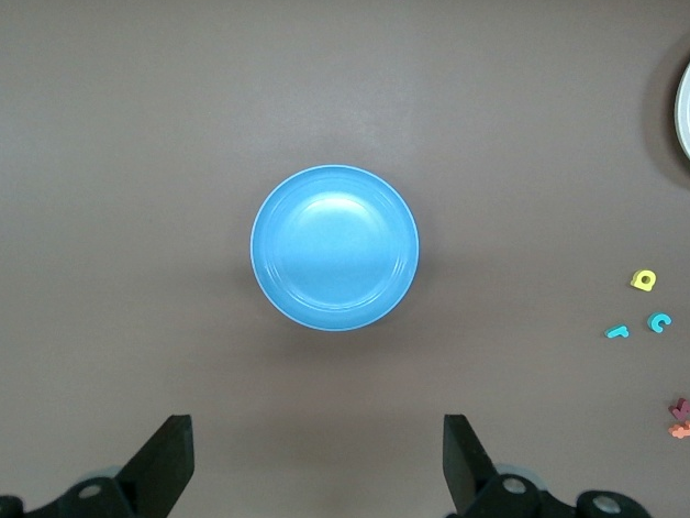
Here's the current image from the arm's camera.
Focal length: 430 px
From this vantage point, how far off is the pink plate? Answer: No pink plate visible
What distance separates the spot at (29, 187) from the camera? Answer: 20 in
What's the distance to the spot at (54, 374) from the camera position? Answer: 22 in
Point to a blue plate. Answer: (334, 248)
